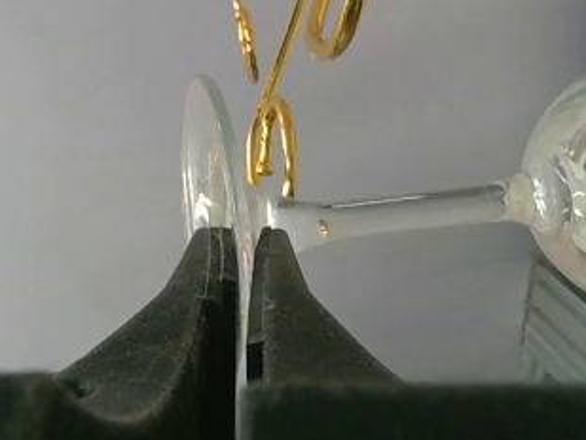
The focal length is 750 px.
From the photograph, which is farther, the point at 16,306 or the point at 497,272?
the point at 497,272

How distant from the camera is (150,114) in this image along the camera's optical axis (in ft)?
1.843

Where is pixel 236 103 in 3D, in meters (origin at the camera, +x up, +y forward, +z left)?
(0.091, 0.574, 0.044)

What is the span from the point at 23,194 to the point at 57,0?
151 mm

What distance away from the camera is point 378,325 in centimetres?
69.8

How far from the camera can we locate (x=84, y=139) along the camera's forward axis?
558mm

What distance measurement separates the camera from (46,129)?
0.548 m

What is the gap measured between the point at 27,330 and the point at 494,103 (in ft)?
1.417

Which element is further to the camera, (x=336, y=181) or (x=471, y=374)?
(x=471, y=374)

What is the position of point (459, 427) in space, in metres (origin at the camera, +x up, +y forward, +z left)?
(-0.009, 0.032, -0.007)

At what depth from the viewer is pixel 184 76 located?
1.823ft

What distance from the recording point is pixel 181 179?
590 millimetres

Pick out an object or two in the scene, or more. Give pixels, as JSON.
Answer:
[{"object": "stem", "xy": [404, 213]}]

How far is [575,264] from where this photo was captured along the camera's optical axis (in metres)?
0.171

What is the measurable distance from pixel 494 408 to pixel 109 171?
1.846ft

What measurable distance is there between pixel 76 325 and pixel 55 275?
4.9 cm

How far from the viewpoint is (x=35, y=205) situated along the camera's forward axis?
1.873 ft

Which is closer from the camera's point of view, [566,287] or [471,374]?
[566,287]
